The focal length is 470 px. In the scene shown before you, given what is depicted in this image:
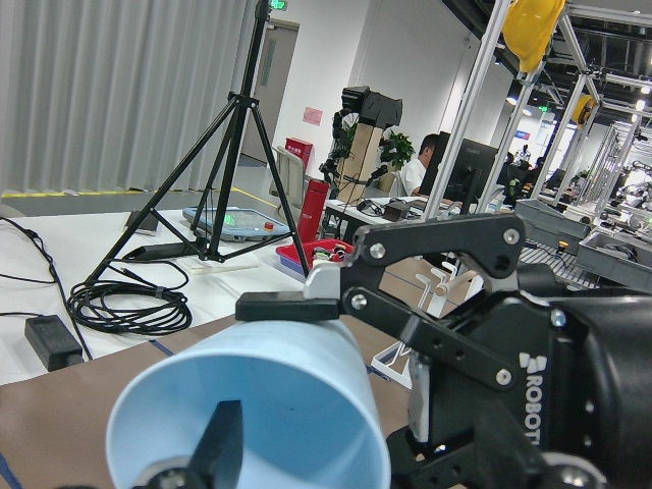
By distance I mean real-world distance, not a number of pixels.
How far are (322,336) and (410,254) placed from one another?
0.184 ft

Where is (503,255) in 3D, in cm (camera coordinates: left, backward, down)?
(-7.4, -20.0, 0.4)

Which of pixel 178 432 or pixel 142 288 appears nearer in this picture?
pixel 178 432

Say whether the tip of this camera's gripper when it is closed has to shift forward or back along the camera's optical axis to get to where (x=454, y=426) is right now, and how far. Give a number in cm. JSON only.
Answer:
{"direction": "forward", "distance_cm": 3.2}

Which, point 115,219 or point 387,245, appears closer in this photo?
point 387,245

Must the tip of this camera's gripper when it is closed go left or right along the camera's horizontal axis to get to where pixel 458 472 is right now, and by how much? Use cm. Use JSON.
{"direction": "right", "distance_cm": 4.0}

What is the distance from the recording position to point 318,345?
0.151 metres

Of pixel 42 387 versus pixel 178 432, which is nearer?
pixel 178 432

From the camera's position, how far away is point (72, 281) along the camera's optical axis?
928 millimetres

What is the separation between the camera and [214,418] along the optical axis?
13.6 cm

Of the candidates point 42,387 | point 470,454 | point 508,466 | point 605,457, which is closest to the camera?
point 508,466

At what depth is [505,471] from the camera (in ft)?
0.411

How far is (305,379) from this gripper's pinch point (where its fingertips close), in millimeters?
46

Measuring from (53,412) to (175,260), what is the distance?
2.289ft

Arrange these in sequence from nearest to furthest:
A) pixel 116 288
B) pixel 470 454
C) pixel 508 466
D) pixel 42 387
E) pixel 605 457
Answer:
pixel 508 466 → pixel 605 457 → pixel 470 454 → pixel 42 387 → pixel 116 288

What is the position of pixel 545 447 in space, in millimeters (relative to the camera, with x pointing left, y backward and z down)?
(-84, -183, 78)

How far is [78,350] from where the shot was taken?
2.203 feet

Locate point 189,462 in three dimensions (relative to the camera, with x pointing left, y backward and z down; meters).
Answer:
(0.033, -0.113, 0.052)

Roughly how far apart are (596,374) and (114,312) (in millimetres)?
839

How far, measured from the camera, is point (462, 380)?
0.192 metres

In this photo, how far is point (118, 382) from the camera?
599 millimetres

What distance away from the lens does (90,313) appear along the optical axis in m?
0.832

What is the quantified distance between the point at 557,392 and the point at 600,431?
0.022 meters

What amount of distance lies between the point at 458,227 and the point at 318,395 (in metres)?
0.092

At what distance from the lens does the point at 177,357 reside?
0.148m

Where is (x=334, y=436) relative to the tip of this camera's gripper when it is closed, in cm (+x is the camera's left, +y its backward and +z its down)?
(1.0, -2.7, 1.8)

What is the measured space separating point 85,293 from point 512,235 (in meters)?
0.848
